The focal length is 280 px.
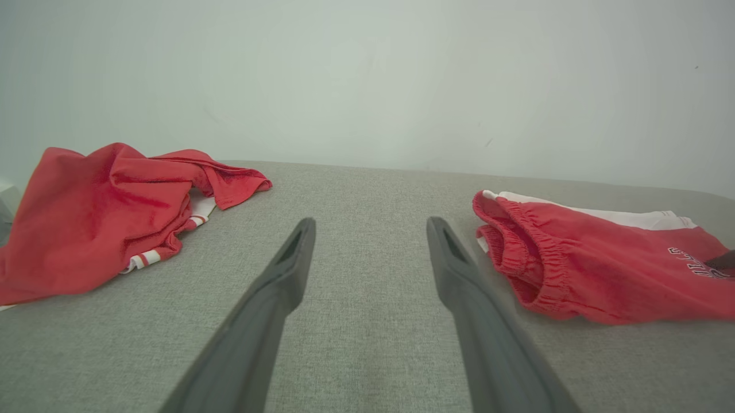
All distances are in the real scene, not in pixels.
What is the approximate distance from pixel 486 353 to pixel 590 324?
22.2 cm

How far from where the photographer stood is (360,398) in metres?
0.171

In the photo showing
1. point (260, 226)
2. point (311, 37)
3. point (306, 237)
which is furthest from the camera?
point (311, 37)

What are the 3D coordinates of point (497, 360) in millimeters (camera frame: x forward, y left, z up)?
(61, -28, -32)

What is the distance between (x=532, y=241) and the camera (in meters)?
0.230

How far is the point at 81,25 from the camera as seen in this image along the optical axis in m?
0.475

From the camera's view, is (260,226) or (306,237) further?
(260,226)

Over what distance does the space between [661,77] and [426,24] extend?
47.8 centimetres

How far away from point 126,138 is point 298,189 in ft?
1.716

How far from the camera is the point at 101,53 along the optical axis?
0.502 m

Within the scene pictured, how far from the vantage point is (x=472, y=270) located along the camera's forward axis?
81 millimetres

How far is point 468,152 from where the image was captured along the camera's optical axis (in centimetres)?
60.8

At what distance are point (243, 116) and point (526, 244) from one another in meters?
0.565

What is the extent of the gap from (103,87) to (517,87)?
0.826 m

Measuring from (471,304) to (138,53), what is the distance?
2.359 ft

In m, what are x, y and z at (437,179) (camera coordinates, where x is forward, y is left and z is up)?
(0.417, -0.100, 0.060)

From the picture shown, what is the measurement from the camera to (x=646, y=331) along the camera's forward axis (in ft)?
0.710

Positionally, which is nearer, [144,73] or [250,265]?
[250,265]

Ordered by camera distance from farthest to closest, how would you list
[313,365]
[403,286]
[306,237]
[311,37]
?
[311,37], [403,286], [313,365], [306,237]

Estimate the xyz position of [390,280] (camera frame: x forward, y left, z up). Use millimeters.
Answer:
(240, -18, -53)

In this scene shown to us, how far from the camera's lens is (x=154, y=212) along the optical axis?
25.7cm

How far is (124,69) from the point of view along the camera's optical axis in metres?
0.517
